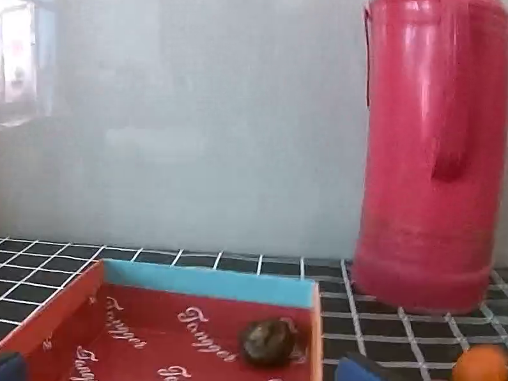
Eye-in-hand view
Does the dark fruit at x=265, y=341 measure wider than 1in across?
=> yes
